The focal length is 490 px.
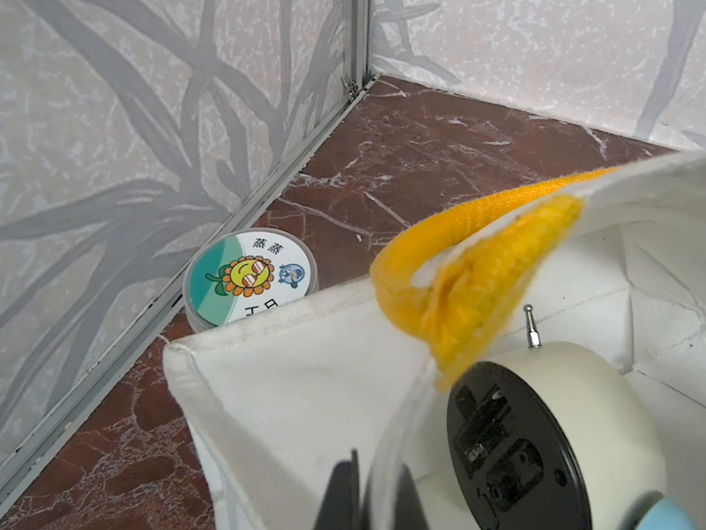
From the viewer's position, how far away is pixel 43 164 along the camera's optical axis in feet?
1.07

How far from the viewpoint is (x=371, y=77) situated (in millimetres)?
695

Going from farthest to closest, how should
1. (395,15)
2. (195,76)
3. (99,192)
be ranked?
(395,15) → (195,76) → (99,192)

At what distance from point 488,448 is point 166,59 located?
1.164 ft

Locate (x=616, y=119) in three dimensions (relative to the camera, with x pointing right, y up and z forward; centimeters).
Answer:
(33.6, 17.4, 59.2)

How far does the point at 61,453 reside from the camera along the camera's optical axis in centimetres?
33.0

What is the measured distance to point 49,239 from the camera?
1.150 feet

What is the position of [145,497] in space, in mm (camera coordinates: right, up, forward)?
(-123, -128, 313)

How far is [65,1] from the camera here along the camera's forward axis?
0.983 ft

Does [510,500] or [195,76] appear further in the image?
[195,76]

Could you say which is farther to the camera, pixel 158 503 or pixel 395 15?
pixel 395 15

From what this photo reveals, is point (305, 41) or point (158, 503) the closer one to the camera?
point (158, 503)

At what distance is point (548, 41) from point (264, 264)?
0.47 meters

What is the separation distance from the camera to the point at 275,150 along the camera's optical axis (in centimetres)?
58.6

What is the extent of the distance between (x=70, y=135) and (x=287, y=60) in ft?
0.91

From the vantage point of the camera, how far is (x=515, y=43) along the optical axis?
1.941 ft

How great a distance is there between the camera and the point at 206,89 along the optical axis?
44.0cm

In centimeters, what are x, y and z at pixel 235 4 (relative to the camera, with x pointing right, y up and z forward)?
(-10.8, 22.7, 43.7)

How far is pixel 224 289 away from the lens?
30.4 cm

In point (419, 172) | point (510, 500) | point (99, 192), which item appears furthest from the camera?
point (419, 172)

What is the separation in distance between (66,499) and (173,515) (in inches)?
2.58

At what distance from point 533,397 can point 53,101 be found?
328 millimetres

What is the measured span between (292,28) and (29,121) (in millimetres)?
312
